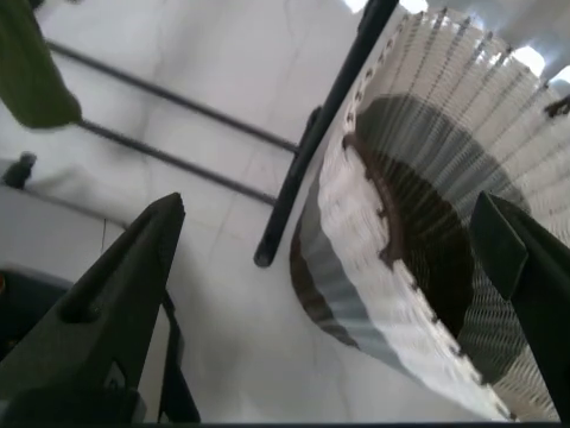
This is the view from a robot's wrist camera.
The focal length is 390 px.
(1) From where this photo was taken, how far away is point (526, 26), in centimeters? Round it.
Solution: 106 cm
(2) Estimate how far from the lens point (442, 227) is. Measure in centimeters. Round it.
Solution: 75 cm
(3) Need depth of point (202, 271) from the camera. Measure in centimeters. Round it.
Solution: 78 cm
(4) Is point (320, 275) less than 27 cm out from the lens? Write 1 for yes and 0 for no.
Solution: 0
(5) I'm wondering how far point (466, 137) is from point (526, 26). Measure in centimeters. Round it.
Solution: 73 cm
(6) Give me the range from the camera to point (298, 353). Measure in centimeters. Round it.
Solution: 76 cm
